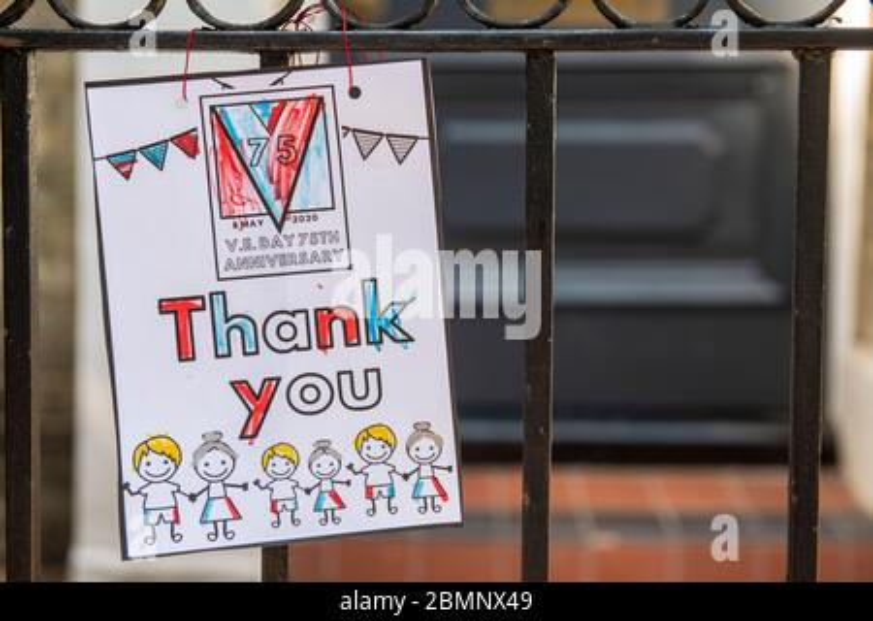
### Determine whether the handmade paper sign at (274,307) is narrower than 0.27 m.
yes

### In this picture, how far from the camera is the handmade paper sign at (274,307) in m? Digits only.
1.33

